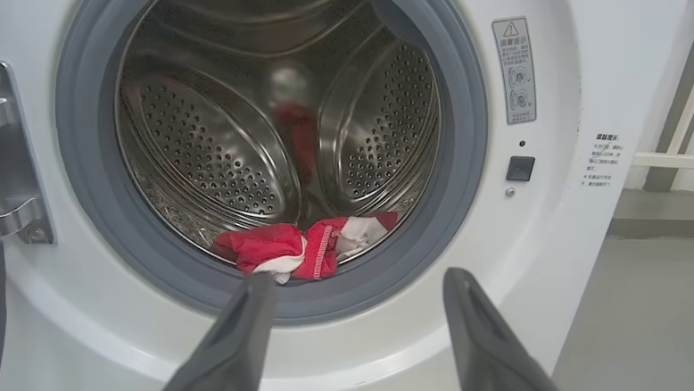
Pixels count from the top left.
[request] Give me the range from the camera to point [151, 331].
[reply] 15.6 inches.
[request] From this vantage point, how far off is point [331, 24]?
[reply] 23.8 inches.
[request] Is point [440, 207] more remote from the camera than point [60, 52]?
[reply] Yes.
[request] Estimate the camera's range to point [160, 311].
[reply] 15.3 inches.
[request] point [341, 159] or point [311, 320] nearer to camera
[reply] Point [311, 320].
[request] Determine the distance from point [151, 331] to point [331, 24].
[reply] 17.6 inches.
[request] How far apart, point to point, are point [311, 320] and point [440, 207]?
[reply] 6.5 inches.
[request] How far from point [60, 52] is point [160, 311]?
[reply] 8.8 inches.
